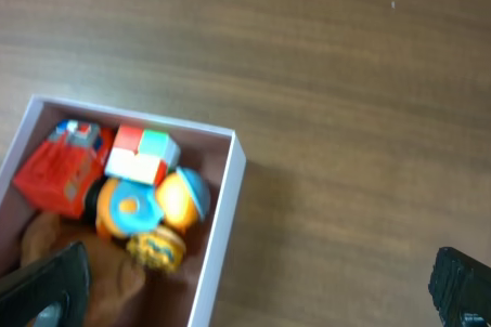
[request] Are my finger tips less than 15 centimetres off from the brown plush?
(A) No (B) Yes
[reply] A
[request] Does the TCP fall short of the multicoloured puzzle cube @ (145, 152) after 16 centimetres along its heading?
(A) No (B) Yes
[reply] B
[request] Right or left: which way to slide the gripper toward the multicoloured puzzle cube @ (145, 152)?
(A) left (B) right
[reply] A
